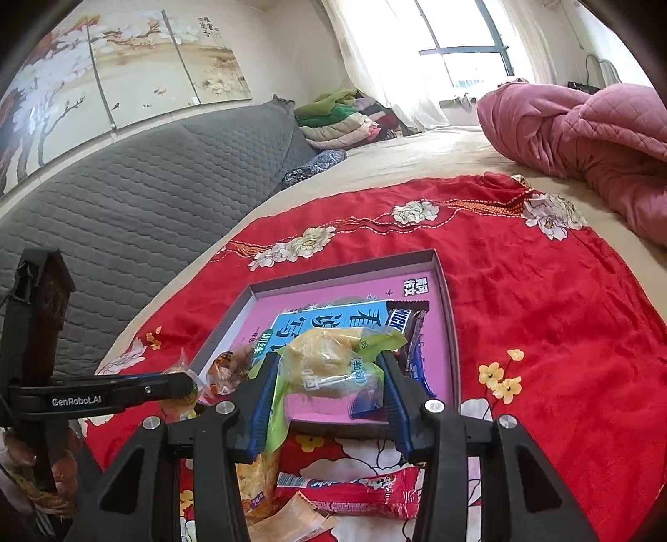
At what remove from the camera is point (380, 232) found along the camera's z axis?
44.5 cm

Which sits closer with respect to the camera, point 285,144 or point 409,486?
point 409,486

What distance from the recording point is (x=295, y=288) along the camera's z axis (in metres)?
0.40

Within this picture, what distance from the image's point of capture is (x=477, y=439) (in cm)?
6.4

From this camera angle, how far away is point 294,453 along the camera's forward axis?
18.7 centimetres

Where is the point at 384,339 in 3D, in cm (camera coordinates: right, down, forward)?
(2.4, 2.1, 11.2)

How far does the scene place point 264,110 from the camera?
132.6 centimetres

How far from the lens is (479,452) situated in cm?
6.3

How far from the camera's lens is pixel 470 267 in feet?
0.95

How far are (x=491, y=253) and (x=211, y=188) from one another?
3.338ft

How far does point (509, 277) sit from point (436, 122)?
2.44 m

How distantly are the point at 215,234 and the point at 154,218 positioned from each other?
26.5cm

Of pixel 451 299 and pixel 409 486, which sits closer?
pixel 409 486

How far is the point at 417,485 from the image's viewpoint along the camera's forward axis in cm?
12.9

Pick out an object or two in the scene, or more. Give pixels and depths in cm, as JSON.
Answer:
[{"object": "soft green bag", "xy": [334, 367], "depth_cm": 9.9}]

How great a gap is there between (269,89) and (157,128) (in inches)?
53.39

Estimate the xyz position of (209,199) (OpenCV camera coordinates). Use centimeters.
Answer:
(-49.0, -37.5, 90.3)

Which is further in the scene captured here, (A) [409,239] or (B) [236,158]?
(B) [236,158]
